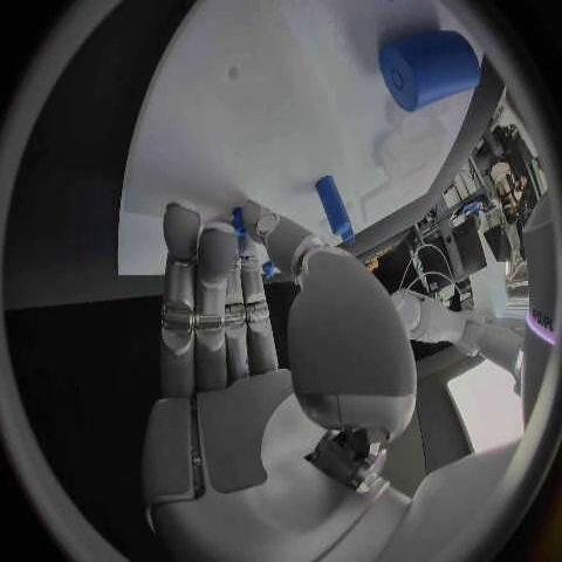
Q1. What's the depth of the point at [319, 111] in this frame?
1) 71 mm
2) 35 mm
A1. 1

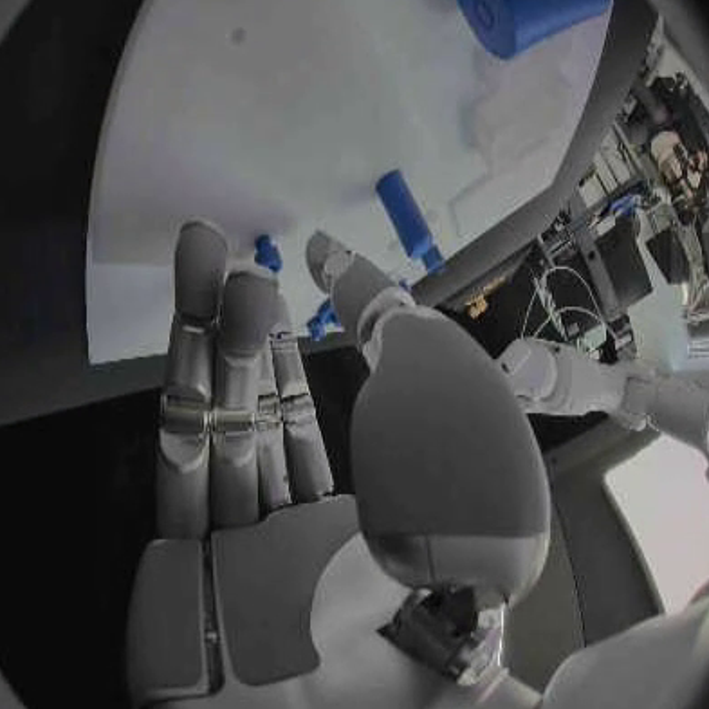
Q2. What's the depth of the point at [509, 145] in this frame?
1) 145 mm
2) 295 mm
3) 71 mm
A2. 1

